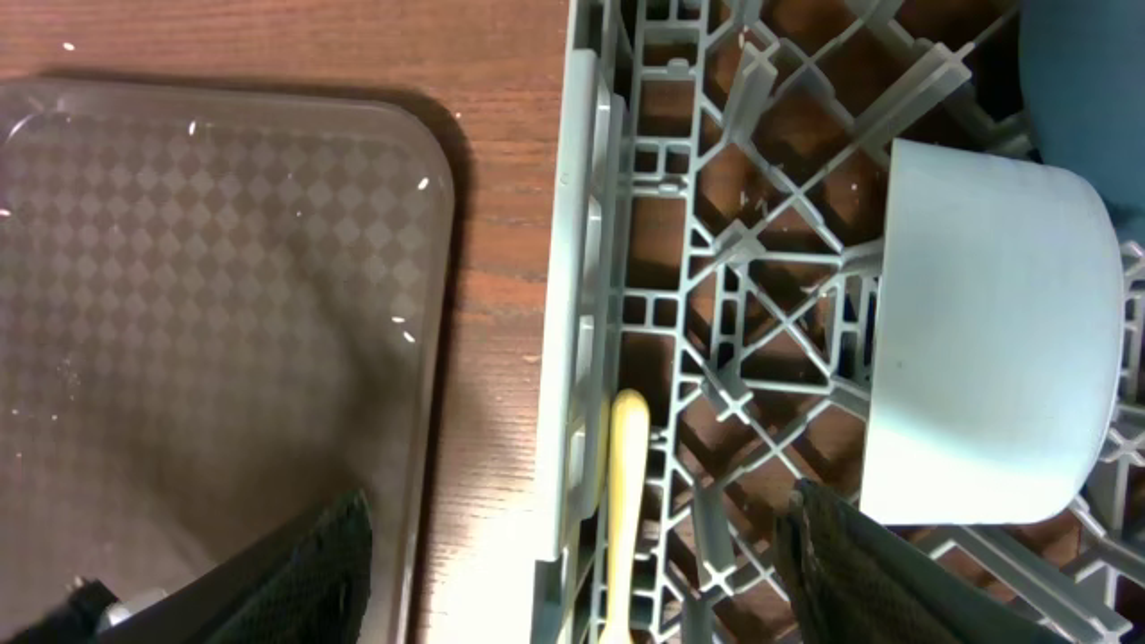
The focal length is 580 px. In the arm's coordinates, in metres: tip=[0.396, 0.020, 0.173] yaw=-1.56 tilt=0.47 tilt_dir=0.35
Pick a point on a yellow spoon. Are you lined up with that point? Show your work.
Yellow spoon: pixel (630, 430)
Where the gripper would land: (630, 406)
Gap right in the image: about 0.000 m
Gap up in the image: about -0.010 m
Image right, in the arm's axes = (cos(yaw), sin(yaw)) = (cos(-1.56), sin(-1.56)) = (0.011, -1.000)
Image up, in the arm's axes = (-sin(yaw), cos(yaw)) = (1.000, 0.011)
Move = gap right * image right + gap up * image up = 0.000 * (0.011, -1.000) + (-0.010) * (1.000, 0.011) = (-0.010, 0.000) m
Target = tip + move = (0.396, 0.020) + (-0.010, 0.000) = (0.386, 0.020) m
Length of the move = sqrt((-0.010)^2 + 0.000^2) = 0.010 m
Lined up (within 0.02 m)? 0.010 < 0.02, so yes
